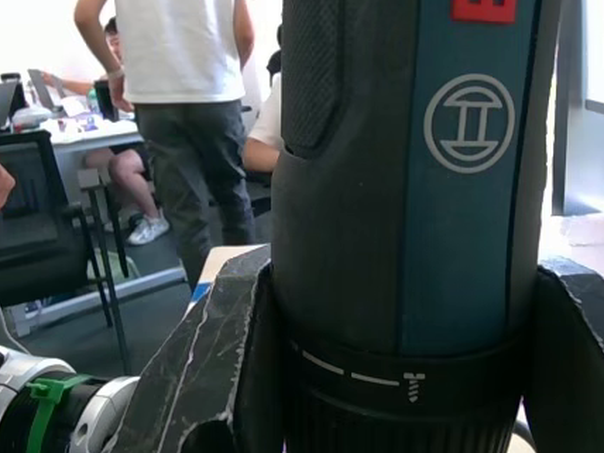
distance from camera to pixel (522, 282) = 3 inches
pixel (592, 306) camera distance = 3 inches
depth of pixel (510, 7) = 2 inches
